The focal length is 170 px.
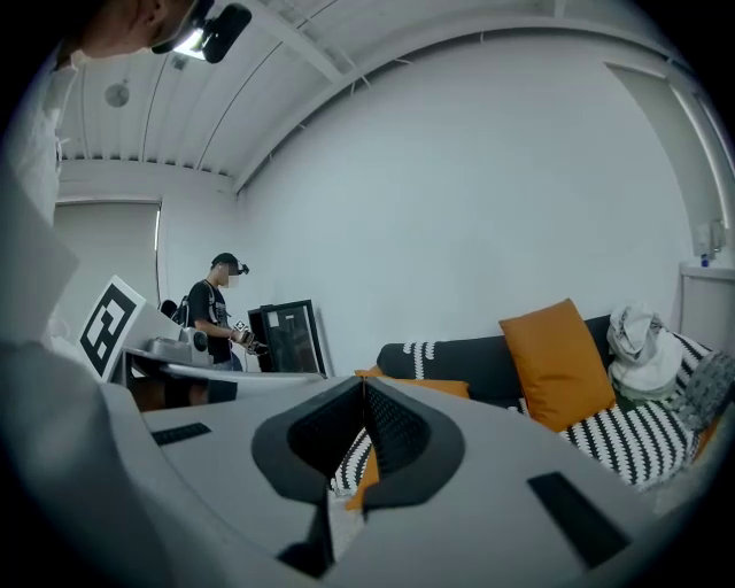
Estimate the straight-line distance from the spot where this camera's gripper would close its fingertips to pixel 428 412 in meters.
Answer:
0.06

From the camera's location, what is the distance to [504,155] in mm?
621

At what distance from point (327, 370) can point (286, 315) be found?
60.2 centimetres

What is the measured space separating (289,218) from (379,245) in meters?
0.98

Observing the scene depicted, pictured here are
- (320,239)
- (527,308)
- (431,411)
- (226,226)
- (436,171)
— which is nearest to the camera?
(431,411)

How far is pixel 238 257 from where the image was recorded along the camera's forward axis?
192.9 centimetres

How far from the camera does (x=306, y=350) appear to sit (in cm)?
128.5

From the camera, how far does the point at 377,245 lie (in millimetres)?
1062

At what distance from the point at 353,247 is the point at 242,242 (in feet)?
5.98

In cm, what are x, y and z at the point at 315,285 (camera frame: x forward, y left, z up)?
(137.7, 42.1, 5.4)

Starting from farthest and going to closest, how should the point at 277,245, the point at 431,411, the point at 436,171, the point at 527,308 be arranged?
the point at 277,245 > the point at 436,171 > the point at 527,308 > the point at 431,411

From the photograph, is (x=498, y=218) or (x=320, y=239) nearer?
(x=498, y=218)

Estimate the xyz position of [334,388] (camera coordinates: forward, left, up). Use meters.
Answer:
(0.085, 0.017, -0.052)

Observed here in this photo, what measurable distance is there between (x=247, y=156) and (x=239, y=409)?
2725mm

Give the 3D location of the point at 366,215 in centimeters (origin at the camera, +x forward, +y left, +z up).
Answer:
(107.8, 0.0, 50.1)

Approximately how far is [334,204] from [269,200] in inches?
40.11

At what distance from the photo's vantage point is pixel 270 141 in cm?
133.6

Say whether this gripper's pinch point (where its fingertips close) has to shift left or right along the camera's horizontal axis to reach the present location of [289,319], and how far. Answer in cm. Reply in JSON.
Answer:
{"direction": "left", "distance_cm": 57.8}

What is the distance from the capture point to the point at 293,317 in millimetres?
1258

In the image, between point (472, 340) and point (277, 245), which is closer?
point (472, 340)

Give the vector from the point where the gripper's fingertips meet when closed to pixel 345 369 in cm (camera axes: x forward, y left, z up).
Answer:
(120.7, 16.8, -56.5)

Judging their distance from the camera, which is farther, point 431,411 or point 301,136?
point 301,136

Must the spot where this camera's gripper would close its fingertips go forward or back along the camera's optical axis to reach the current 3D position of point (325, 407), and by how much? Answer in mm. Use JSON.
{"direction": "back", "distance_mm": 39}

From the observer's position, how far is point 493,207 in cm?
70.9

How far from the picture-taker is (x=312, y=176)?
129.1 cm

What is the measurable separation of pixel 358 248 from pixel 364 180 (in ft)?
1.54

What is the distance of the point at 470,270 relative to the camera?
0.81m
